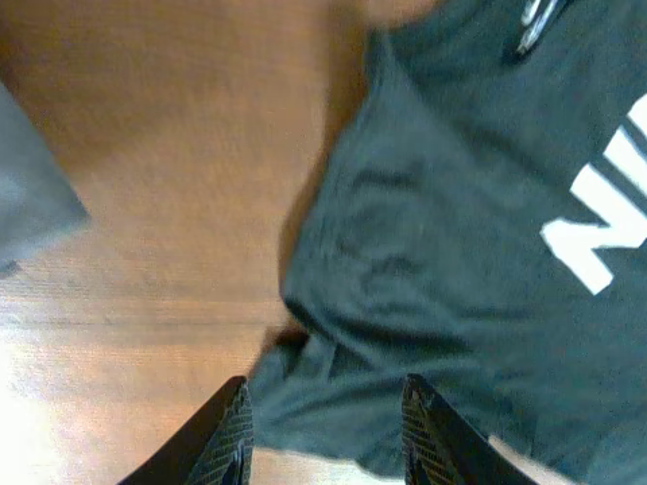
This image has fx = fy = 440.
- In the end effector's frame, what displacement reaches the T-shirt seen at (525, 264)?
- Right: 134 millimetres / down: 73 millimetres / forward: 193 millimetres
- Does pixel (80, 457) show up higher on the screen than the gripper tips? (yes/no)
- No
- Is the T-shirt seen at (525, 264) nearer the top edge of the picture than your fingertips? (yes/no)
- Yes
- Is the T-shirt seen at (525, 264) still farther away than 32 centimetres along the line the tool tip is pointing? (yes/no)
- No
